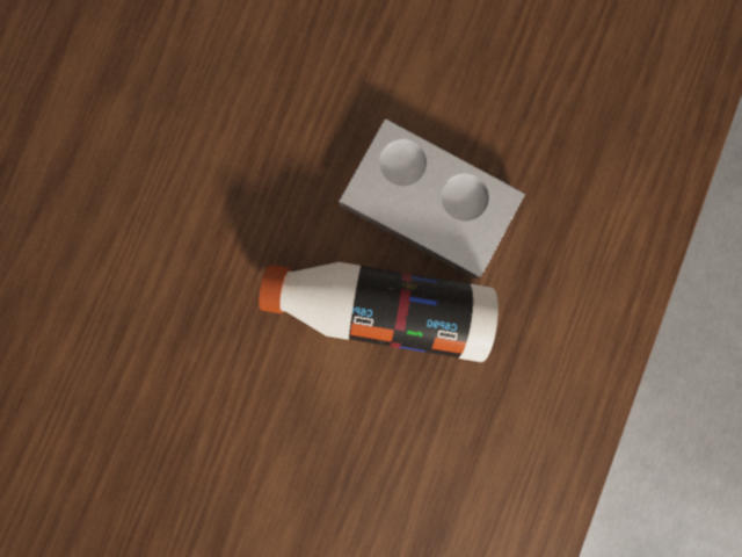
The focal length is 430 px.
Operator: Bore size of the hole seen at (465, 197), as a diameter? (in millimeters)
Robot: 32
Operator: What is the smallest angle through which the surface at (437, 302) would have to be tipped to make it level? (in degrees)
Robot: 21
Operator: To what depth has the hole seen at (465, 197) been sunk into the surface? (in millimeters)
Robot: 8
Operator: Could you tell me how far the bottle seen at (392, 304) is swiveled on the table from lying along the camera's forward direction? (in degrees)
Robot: 82
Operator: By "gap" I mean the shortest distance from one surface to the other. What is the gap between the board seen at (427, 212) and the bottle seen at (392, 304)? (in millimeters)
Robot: 7
